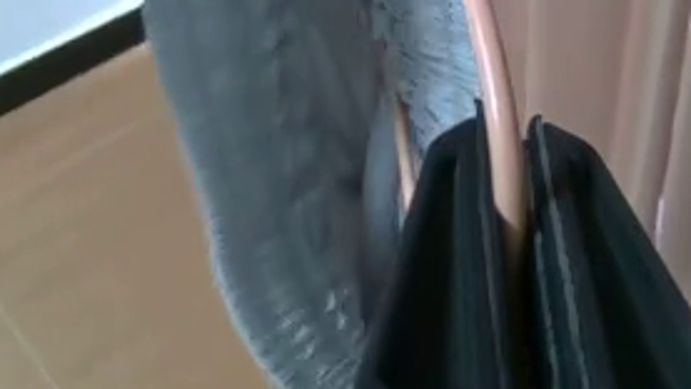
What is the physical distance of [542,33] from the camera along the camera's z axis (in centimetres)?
99.5

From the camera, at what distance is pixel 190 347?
1322mm

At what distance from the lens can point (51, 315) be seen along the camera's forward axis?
1.435 m

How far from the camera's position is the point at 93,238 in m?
1.527

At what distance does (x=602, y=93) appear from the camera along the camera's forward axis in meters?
0.995

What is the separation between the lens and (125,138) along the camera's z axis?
1676 millimetres

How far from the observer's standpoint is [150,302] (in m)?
1.401

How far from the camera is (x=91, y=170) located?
5.397ft
